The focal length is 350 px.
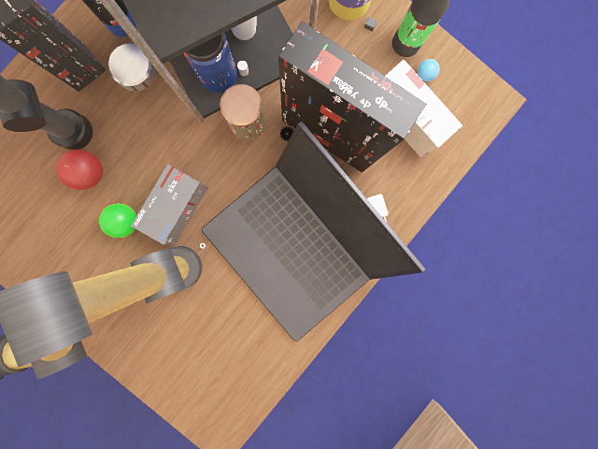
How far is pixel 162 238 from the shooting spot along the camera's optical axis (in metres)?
0.649

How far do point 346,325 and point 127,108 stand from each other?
3.363 feet

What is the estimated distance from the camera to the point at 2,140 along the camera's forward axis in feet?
2.357

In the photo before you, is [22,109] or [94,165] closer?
[22,109]

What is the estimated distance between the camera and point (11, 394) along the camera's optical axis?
1.302 metres

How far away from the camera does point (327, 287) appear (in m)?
0.719

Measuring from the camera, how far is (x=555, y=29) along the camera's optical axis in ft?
4.540

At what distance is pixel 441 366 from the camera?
1349 mm

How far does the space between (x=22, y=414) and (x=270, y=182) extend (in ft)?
4.496

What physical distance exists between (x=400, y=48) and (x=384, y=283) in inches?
34.11

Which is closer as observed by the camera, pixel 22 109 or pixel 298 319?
pixel 22 109

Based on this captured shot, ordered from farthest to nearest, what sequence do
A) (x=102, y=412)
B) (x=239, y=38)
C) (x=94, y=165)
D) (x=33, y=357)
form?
(x=102, y=412), (x=239, y=38), (x=94, y=165), (x=33, y=357)

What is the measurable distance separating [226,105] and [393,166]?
358mm

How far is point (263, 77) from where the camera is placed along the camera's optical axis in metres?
0.724

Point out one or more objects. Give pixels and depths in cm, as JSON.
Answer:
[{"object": "laptop", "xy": [306, 237], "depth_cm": 72.1}, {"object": "can", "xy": [243, 111], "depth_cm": 62.3}, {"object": "ball", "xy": [428, 70], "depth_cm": 70.6}]

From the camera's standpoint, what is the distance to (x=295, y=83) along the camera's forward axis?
1.681 feet

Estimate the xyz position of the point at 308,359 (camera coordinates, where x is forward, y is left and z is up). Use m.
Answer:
(0.729, -0.020, -0.279)

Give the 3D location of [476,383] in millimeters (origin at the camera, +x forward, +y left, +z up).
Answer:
(1352, -682, -606)
